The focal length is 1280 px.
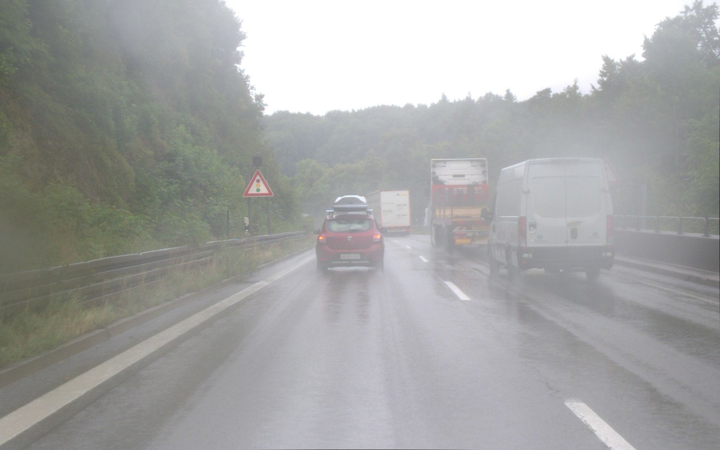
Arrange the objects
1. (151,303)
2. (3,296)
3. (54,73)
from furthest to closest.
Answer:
(54,73) → (151,303) → (3,296)

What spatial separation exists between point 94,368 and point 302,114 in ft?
122

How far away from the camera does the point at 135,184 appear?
45.4 meters

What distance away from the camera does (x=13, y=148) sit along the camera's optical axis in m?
38.8

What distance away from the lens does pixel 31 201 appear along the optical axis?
99.1ft

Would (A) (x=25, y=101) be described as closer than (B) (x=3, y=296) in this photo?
No

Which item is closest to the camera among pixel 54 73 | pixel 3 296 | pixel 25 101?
pixel 3 296

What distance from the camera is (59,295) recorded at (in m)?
15.4

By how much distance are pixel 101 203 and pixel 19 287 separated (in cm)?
2380

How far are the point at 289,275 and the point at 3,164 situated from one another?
1934 cm

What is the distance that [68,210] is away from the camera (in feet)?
102

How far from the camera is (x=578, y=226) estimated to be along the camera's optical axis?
25.2 meters

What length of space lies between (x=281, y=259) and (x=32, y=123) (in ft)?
40.1

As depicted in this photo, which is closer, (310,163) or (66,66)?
(66,66)

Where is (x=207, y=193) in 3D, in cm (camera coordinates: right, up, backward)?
(-573, 104, -4917)

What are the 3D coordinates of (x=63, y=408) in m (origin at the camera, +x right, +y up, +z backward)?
(-2.25, -1.43, -9.81)

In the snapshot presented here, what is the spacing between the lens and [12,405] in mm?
9869

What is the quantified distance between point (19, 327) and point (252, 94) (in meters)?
36.5

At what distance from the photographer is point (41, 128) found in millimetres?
41123

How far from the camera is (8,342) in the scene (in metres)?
12.8

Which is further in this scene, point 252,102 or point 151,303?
point 252,102

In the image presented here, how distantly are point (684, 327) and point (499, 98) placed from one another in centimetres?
1137

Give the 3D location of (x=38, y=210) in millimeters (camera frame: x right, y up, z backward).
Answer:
(-6561, 199, -26370)
